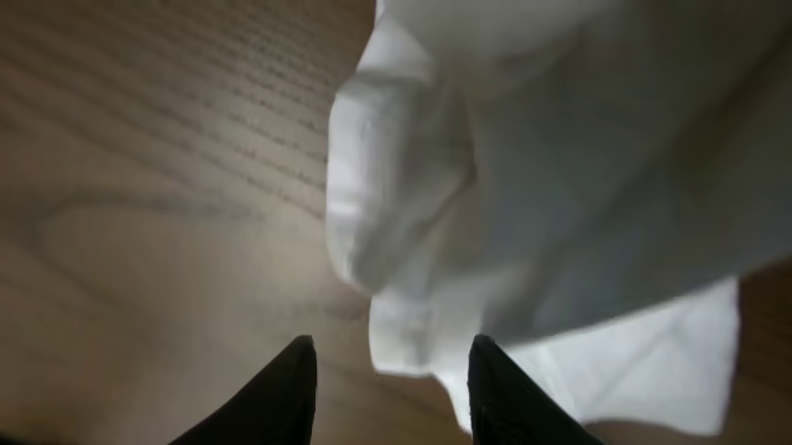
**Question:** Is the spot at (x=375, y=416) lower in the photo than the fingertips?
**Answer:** yes

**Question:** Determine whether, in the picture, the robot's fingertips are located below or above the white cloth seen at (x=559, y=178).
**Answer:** below

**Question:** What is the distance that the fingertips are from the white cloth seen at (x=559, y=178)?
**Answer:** 7.4 centimeters

